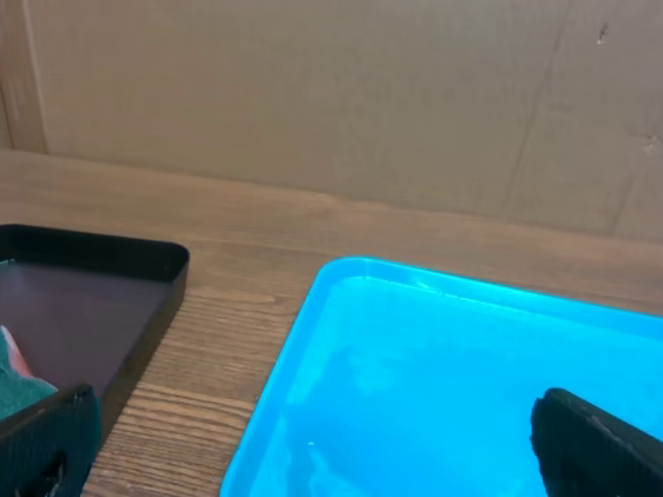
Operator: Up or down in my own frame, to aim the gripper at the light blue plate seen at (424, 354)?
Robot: Down.
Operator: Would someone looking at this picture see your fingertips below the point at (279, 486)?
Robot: No.
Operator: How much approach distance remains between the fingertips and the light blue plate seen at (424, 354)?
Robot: 213 mm.
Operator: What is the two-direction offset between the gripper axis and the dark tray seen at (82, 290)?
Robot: Left 201 mm and down 126 mm.
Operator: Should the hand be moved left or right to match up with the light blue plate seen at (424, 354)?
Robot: Right.
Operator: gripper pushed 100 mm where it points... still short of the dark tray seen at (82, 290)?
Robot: Yes.
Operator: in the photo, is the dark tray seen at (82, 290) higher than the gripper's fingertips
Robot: Yes.
